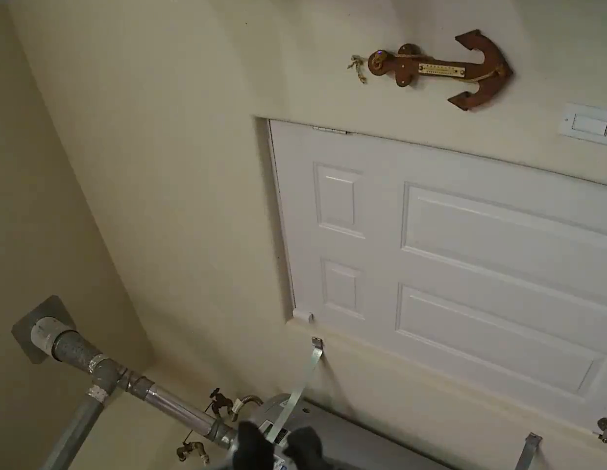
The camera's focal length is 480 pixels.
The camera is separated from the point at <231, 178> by 163 centimetres.
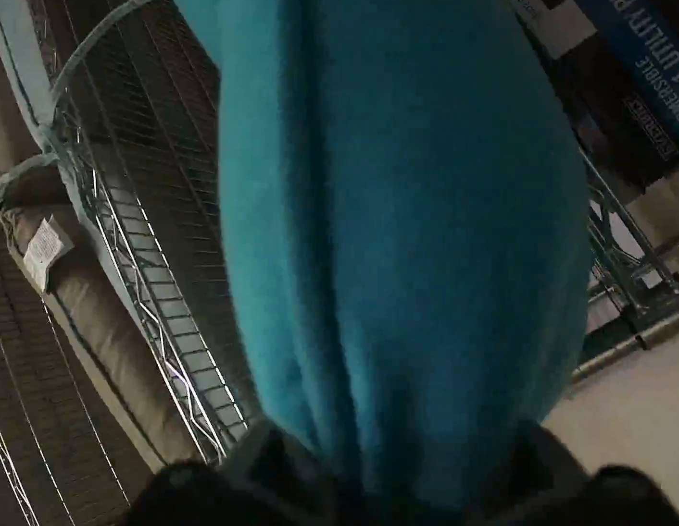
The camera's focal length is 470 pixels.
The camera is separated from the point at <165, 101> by 70 centimetres.
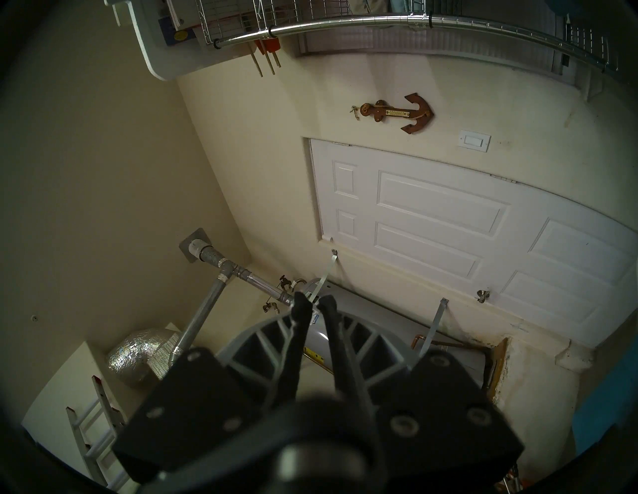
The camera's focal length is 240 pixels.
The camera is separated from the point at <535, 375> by 114 centimetres.
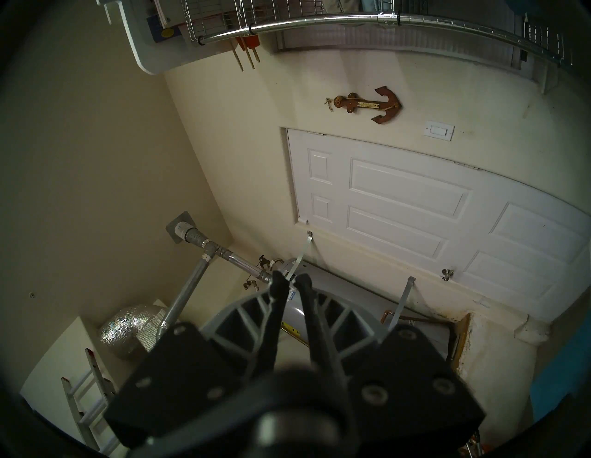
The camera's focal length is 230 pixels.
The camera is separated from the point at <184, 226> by 224 centimetres.
